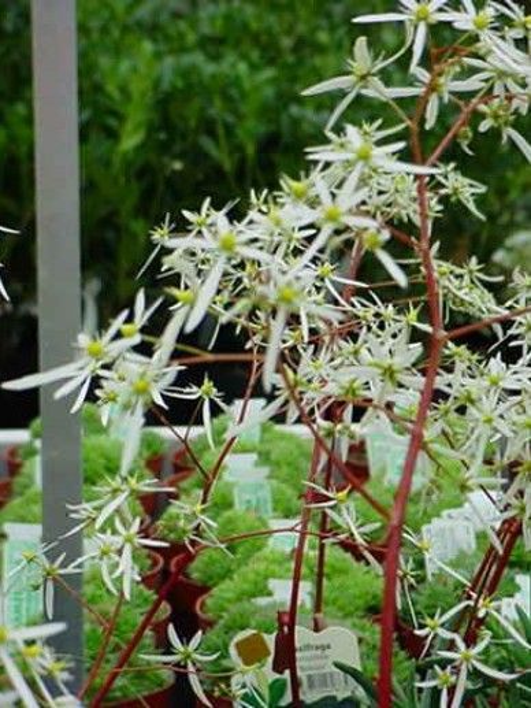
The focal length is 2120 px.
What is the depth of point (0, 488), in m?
1.588
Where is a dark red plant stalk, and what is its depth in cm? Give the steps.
Position in the image: (297, 582)
Edges: (292, 703), (314, 445)
Size in the image = sqrt((314 - 292)**2 + (703 - 445)**2) = 259 px
True size ~ 12.0 cm
Depth = focal length * true size / size in the image = 2120 * 12.0 / 259 = 98.2 cm
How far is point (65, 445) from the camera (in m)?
1.034
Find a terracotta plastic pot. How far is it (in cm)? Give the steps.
Position in the image: (148, 700)
Edges: (104, 705), (174, 696)
Size in the image = sqrt((174 - 104)**2 + (705 - 696)**2) = 71 px
True size ~ 3.8 cm
Depth = focal length * true size / size in the image = 2120 * 3.8 / 71 = 113.5 cm
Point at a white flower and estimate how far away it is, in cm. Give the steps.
Position in the image: (366, 152)
Edges: (308, 148), (437, 170)
Size in the image = sqrt((437 - 308)**2 + (170 - 148)**2) = 131 px
True size ~ 5.3 cm
Depth = focal length * true size / size in the image = 2120 * 5.3 / 131 = 85.8 cm
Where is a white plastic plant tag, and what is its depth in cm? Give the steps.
Position in the image: (307, 660)
Edges: (230, 651), (360, 667)
Size in the image = sqrt((360 - 230)**2 + (667 - 651)**2) = 131 px
True size ~ 6.5 cm
Depth = focal length * true size / size in the image = 2120 * 6.5 / 131 = 105.2 cm
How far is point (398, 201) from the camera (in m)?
0.970
